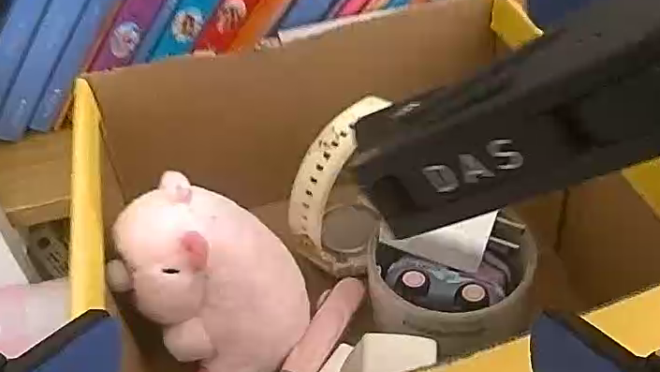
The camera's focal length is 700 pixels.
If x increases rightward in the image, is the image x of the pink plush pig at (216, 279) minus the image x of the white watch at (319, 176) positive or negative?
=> negative
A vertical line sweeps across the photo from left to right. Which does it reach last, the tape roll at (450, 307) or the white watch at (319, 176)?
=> the tape roll
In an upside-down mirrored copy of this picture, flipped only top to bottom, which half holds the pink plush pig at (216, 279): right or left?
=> left
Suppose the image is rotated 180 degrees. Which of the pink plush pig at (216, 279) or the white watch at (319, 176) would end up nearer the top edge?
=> the pink plush pig
